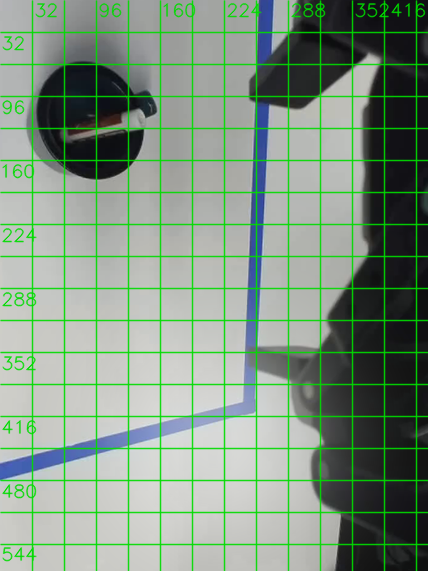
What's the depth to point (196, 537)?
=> about 72.7 cm
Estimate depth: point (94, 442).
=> about 59.9 cm
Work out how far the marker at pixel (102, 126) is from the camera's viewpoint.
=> about 45.4 cm
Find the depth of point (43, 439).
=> about 56.3 cm
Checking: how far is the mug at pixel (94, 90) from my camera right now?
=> about 47.5 cm
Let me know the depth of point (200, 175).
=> about 60.8 cm
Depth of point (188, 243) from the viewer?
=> about 61.7 cm
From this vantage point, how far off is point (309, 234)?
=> about 72.8 cm
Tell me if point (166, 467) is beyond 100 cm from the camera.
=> no
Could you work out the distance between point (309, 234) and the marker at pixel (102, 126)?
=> about 38.7 cm
